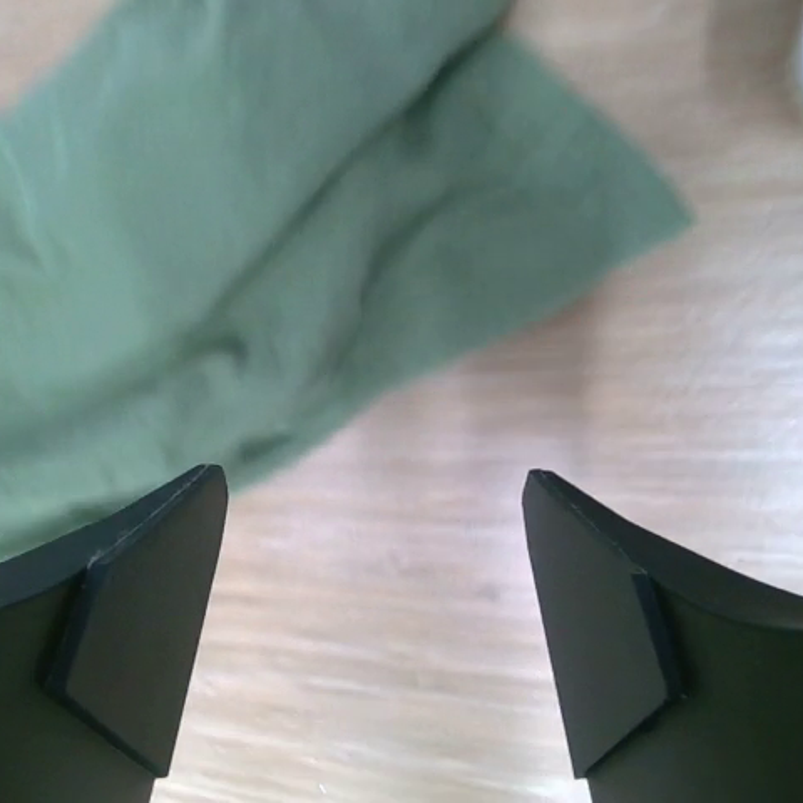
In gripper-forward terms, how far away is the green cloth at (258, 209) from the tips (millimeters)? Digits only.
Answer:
101
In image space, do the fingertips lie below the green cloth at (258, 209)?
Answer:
yes
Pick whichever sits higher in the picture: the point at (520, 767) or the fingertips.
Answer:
the fingertips
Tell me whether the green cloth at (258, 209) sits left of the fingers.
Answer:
yes
